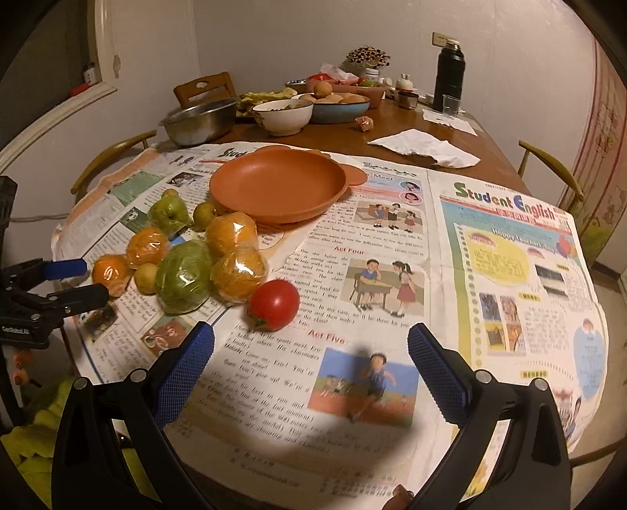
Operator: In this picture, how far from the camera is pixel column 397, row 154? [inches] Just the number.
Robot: 13.5
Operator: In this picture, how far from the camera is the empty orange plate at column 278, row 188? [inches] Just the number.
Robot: 10.3
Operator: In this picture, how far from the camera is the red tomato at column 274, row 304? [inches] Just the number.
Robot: 5.4
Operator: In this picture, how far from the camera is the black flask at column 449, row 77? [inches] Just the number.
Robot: 21.2
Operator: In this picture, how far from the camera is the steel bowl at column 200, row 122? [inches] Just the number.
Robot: 14.6
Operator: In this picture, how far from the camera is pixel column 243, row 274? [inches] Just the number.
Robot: 5.8
